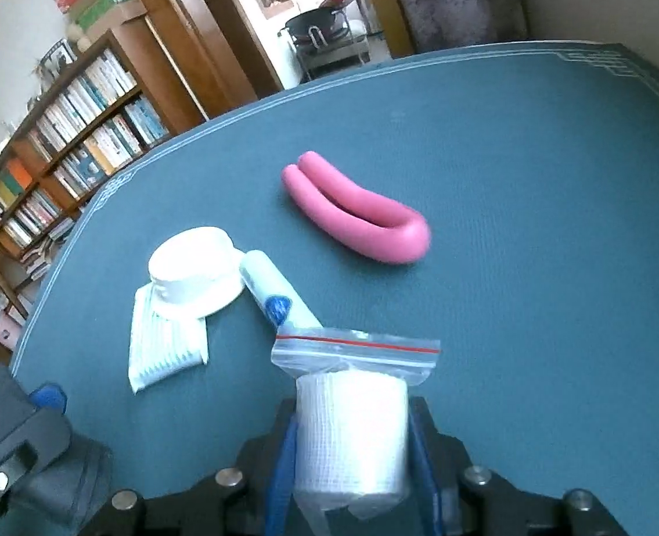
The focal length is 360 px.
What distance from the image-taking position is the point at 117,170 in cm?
133.9

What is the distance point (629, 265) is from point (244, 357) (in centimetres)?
18.4

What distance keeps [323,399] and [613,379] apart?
10.3 cm

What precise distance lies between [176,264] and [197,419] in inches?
3.09

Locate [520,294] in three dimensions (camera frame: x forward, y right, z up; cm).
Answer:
(12.9, 7.7, -0.9)

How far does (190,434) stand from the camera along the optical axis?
0.480ft

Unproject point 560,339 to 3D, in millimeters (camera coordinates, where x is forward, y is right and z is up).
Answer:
(111, 86, -24)

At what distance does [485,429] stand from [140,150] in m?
1.552

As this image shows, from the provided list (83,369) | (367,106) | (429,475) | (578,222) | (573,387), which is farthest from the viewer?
(367,106)

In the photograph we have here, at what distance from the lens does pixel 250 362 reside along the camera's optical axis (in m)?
0.160

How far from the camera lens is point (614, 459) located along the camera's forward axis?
0.075 metres

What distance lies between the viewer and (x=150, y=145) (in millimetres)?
1264

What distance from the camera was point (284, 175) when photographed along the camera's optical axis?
22.1 cm

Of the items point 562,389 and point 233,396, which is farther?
point 233,396

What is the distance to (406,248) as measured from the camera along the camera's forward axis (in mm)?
153

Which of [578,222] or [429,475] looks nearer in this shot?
[429,475]

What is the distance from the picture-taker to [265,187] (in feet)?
0.845
